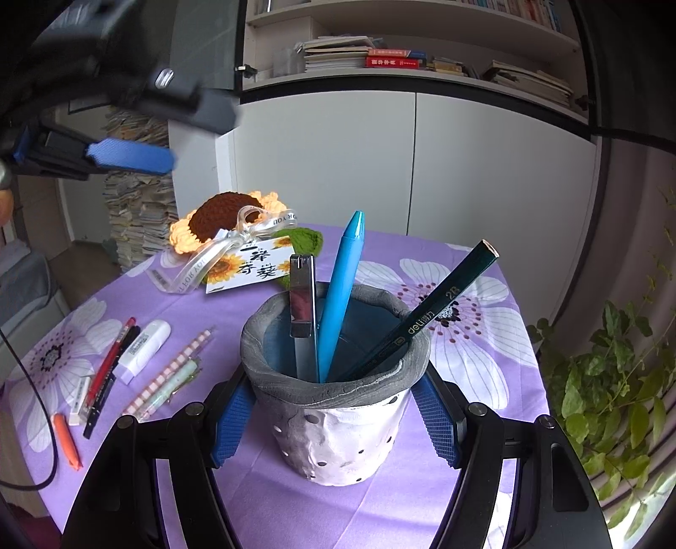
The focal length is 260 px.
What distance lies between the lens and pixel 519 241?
55.7 cm

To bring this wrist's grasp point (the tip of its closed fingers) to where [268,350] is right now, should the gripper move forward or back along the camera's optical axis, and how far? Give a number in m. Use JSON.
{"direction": "back", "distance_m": 0.026}

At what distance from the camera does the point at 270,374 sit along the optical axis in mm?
77

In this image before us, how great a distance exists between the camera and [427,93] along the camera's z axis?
1.499 feet

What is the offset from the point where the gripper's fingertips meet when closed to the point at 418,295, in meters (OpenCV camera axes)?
(0.094, -0.029, 0.161)

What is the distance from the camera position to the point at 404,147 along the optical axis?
54.3cm

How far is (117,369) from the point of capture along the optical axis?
0.164m

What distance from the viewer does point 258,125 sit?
610mm

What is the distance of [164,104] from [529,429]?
0.171 meters

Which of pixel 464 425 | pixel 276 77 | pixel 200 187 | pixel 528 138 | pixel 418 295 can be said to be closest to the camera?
pixel 464 425

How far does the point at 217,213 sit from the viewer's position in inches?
14.17

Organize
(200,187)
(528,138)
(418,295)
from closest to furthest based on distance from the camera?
(418,295) → (528,138) → (200,187)

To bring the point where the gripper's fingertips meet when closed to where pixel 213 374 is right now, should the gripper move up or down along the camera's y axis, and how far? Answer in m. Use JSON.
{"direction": "down", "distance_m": 0.034}

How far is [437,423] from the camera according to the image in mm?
76

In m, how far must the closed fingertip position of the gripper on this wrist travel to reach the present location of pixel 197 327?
0.181

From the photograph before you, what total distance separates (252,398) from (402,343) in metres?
0.065

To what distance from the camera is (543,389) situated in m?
0.163

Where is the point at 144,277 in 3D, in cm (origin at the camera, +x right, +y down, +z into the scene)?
(-29.8, -1.8, 32.7)

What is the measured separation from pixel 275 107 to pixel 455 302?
0.660 m

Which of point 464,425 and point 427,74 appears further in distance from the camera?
point 427,74

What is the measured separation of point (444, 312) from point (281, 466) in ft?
0.718

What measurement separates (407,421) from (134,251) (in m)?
1.588

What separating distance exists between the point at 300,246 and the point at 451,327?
0.231m

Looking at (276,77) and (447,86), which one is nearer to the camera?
(447,86)

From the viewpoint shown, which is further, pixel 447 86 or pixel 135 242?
pixel 135 242

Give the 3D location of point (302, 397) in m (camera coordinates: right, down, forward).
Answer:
(-0.010, 0.031, 0.069)

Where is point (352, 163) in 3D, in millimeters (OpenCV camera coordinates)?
(42, -316, 604)
